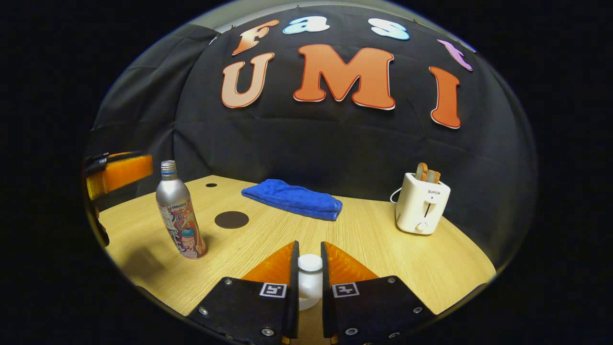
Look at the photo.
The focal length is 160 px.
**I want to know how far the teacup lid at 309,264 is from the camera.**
approx. 0.105 m

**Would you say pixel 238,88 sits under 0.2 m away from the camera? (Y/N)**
N

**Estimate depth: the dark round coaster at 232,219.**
approx. 0.382 m

